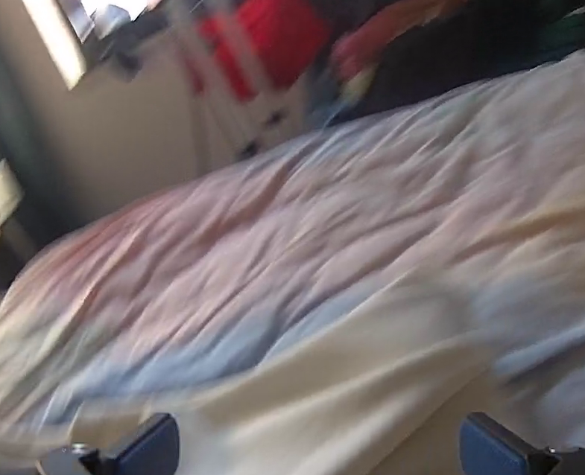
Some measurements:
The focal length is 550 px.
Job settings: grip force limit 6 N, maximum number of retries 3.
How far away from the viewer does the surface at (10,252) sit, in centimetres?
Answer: 164.3 centimeters.
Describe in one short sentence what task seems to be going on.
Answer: The gripper seems to be handling or straightening bedding.
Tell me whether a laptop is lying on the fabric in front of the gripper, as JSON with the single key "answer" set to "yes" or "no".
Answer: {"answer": "no"}
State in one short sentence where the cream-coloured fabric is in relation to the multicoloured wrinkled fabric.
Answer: The cream-coloured fabric is next to the multicoloured wrinkled fabric, on the side nearer the gripper.
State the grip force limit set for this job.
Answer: 6 N
